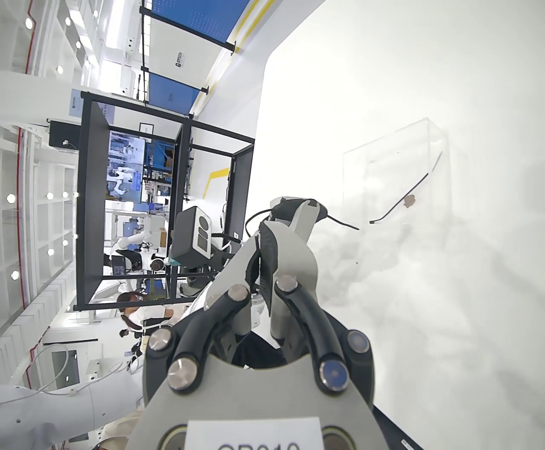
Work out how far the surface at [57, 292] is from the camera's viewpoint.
About 3.38 metres
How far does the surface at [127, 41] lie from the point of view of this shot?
About 3.44 metres
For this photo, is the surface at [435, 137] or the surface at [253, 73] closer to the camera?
The surface at [435, 137]
